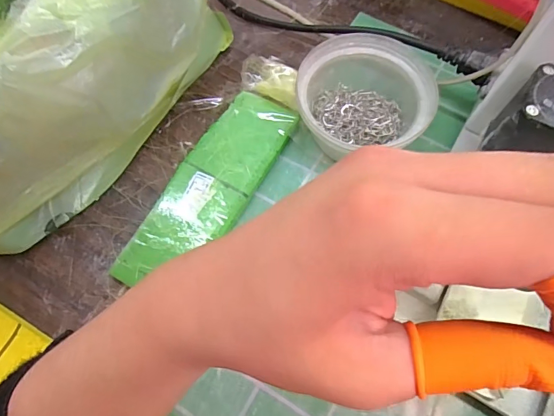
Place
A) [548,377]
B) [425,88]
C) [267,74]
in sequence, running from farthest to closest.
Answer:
[267,74], [425,88], [548,377]

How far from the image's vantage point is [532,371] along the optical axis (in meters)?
0.111

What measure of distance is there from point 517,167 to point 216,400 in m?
0.227

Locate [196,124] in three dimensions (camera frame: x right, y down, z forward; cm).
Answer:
(-6.8, -7.0, 33.8)

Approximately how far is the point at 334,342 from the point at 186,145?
0.251 m

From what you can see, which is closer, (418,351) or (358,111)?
(418,351)

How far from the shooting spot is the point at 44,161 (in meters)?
0.268

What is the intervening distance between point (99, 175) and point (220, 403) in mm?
189

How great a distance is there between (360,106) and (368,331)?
0.231 m

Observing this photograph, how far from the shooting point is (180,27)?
284mm

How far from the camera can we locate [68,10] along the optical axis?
0.787 ft

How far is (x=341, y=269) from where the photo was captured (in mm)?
102

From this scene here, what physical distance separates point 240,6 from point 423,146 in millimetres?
213

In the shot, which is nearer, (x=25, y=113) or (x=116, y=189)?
(x=25, y=113)

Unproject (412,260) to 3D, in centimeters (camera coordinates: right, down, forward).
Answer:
(3.3, 1.3, 9.7)

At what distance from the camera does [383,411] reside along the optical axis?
259 mm

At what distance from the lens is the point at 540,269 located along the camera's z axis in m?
0.091

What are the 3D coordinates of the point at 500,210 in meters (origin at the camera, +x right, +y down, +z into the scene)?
(0.053, 0.001, 0.096)

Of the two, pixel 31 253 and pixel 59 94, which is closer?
pixel 59 94

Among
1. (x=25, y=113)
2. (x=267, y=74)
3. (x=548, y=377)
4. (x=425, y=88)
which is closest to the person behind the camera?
(x=548, y=377)

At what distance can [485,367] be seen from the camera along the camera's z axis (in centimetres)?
11.3

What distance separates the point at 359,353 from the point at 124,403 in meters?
0.093

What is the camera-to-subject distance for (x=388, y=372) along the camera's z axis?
116 mm
